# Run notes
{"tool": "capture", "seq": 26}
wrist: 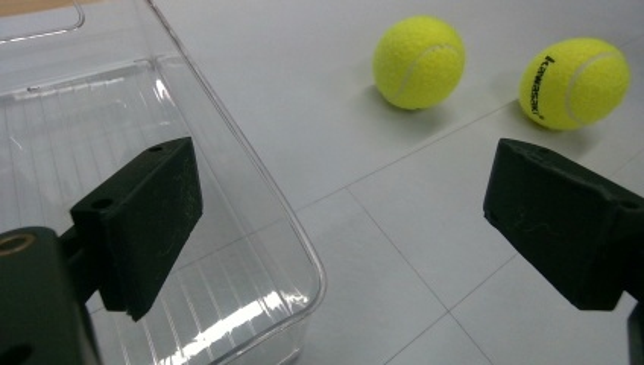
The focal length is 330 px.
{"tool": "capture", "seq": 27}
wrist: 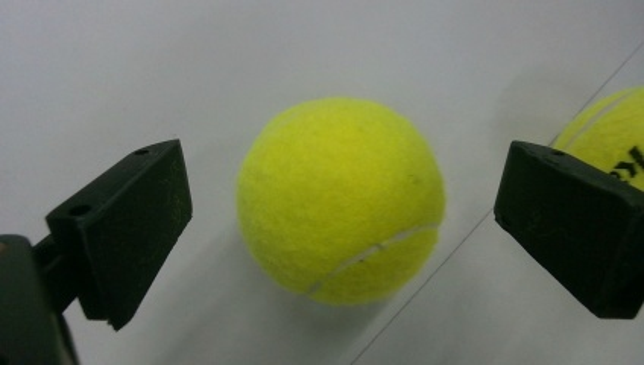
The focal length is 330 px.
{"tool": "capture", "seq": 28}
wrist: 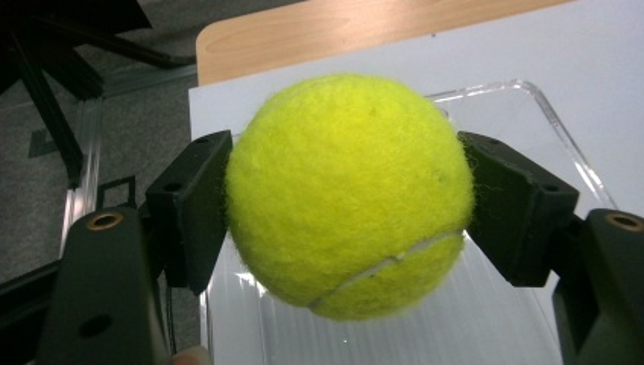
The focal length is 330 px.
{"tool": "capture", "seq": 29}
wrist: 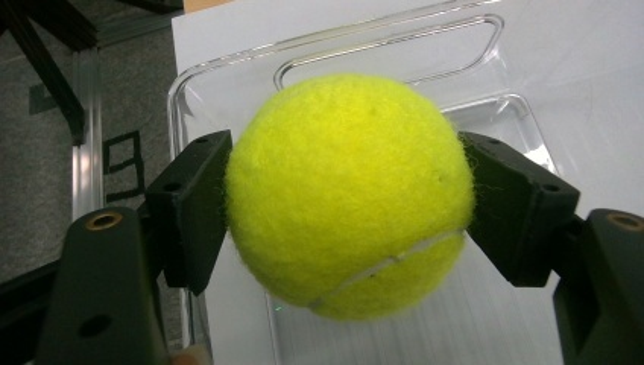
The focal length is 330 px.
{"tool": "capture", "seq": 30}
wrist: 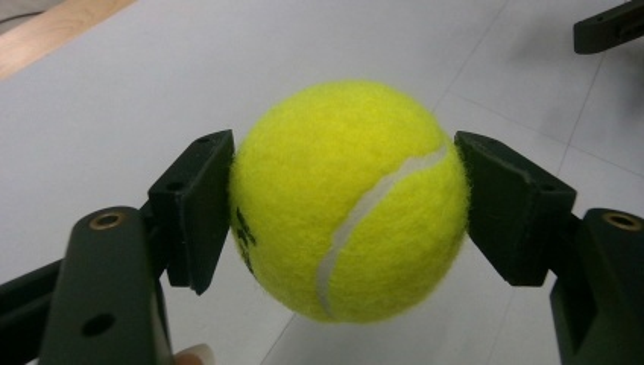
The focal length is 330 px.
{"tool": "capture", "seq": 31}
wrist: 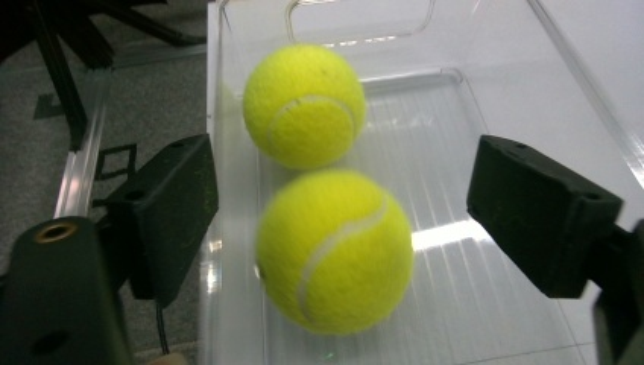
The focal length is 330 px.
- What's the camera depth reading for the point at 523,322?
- The depth is 0.16 metres.
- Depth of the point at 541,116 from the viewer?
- It's about 0.22 metres away.
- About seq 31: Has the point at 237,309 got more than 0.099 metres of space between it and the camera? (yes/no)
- yes
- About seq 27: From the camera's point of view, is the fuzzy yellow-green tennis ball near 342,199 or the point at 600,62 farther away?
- My answer is the point at 600,62.
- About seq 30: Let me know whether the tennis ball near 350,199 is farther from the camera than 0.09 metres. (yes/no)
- no
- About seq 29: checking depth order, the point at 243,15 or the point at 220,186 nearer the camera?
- I'd say the point at 220,186.
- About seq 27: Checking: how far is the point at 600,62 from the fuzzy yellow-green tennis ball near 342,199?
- approx 0.18 metres
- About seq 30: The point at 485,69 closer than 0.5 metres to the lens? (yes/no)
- yes
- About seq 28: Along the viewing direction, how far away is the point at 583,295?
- About 0.07 metres.
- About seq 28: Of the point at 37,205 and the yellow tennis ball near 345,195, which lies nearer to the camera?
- The yellow tennis ball near 345,195, by the look of it.
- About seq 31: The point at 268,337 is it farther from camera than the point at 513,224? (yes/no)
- yes
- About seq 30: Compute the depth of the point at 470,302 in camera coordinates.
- I'd say 0.18 metres.
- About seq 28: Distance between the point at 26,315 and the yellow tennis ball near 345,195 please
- It comes to 0.07 metres.
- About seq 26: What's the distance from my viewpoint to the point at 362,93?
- It's about 0.27 metres away.
